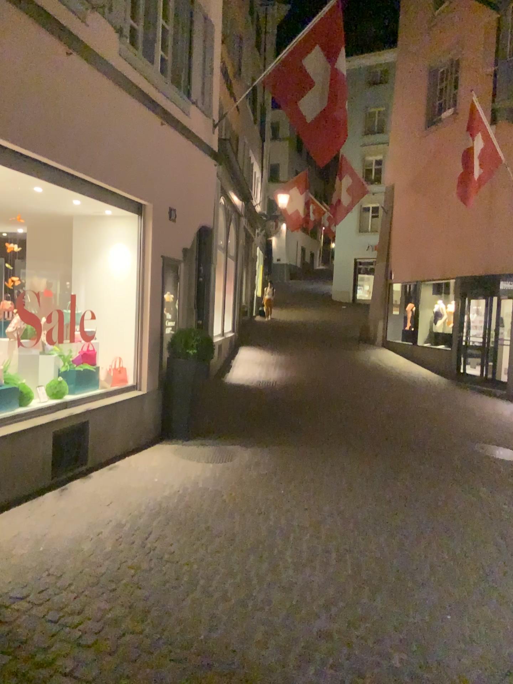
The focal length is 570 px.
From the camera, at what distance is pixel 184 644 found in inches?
110

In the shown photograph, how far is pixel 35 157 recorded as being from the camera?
169 inches

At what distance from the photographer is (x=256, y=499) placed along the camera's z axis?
5.00 metres

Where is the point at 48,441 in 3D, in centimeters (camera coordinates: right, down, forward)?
(-171, 87, 468)

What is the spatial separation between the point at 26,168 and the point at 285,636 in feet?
12.0

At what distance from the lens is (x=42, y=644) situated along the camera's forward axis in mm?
2607

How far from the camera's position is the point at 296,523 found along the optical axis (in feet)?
15.0

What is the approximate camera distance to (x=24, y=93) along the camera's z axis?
4.18 m

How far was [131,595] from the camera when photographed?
10.4ft

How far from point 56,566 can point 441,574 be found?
8.74 ft

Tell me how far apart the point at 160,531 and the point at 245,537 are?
2.07ft

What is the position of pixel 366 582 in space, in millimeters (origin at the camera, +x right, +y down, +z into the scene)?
(733, 1644, 3773)

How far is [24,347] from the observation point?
4711 mm

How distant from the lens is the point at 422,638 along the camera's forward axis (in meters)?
3.22

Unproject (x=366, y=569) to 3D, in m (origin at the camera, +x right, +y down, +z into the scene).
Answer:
(0.77, 1.64, 3.97)
